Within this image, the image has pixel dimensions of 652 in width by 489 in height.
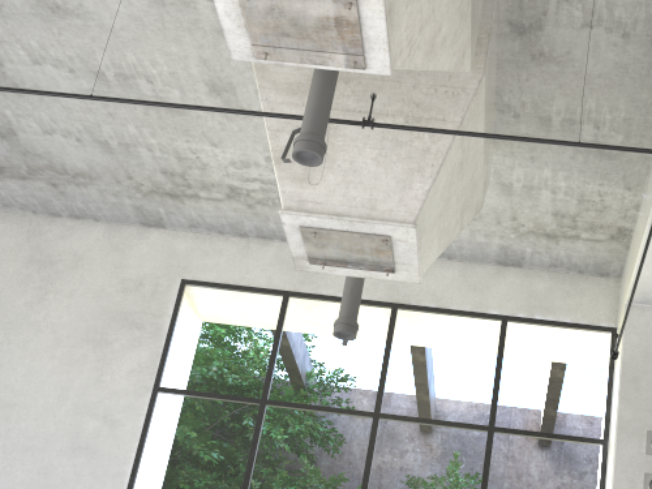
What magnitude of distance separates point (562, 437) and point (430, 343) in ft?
51.3

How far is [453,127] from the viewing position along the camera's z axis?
32.0ft

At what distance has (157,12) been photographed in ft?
39.7

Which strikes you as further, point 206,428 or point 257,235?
point 206,428

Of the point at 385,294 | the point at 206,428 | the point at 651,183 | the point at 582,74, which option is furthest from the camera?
the point at 206,428

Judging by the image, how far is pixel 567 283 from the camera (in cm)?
1529

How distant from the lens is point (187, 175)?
15.0 meters

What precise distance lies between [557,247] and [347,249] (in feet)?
18.7

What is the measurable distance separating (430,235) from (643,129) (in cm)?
348

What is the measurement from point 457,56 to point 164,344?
25.9 ft

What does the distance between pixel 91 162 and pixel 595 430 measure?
23469 mm

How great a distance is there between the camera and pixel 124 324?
51.7 ft

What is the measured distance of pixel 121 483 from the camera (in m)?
14.7

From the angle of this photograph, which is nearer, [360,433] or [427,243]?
[427,243]

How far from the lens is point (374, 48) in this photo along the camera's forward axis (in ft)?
23.7

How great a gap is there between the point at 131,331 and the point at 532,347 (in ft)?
55.1

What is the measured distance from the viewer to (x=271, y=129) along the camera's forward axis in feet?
32.6

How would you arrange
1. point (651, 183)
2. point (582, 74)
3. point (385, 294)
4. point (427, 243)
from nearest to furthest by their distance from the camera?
point (427, 243)
point (582, 74)
point (651, 183)
point (385, 294)

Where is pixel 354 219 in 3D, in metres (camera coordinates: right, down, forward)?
(0.24, -0.20, 9.41)

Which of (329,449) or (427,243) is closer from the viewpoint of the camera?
(427,243)

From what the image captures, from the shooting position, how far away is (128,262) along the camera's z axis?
16.2 meters

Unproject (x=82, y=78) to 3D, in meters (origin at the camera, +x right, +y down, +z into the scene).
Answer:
(-2.71, -1.85, 13.44)

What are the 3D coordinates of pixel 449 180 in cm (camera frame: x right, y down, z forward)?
(108, -56, 1004)
